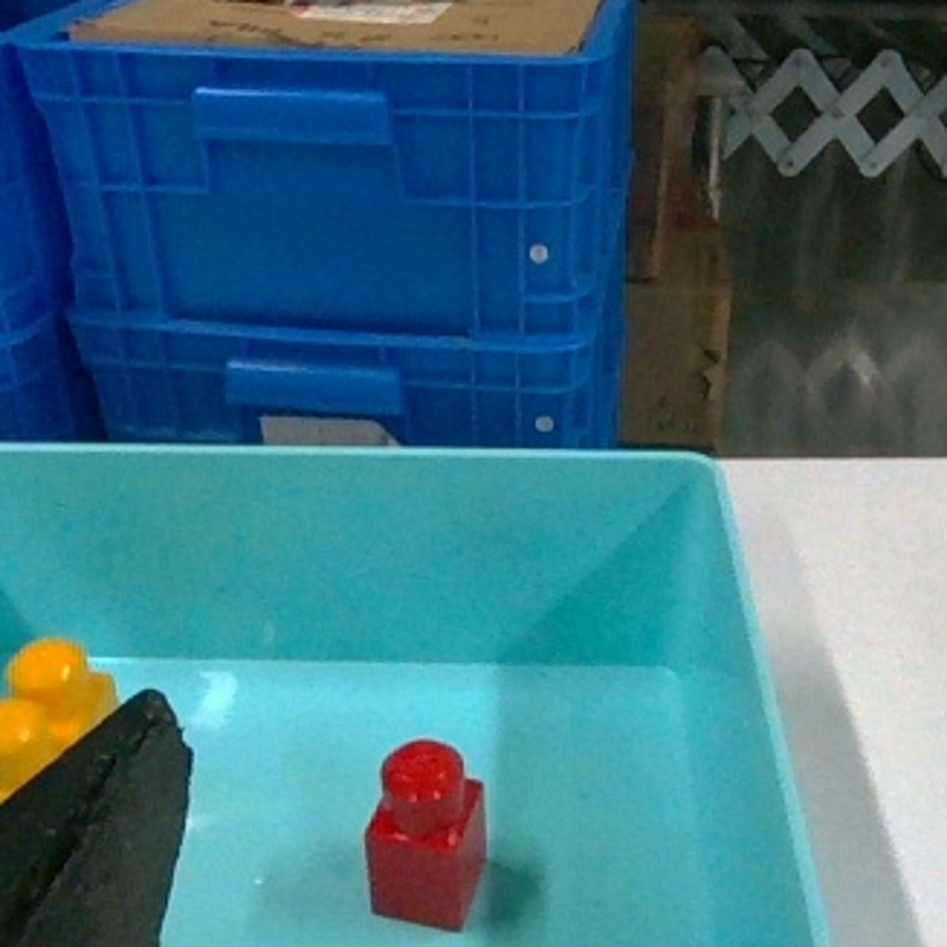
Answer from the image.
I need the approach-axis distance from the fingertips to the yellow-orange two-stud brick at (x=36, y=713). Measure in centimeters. 20 centimeters
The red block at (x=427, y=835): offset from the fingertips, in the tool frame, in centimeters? 5 centimeters left, 21 centimeters down and 17 centimeters forward
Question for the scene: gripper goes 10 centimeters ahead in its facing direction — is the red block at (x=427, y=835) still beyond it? yes
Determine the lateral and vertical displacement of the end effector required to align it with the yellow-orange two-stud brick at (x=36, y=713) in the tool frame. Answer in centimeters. 18 centimeters left and 20 centimeters down
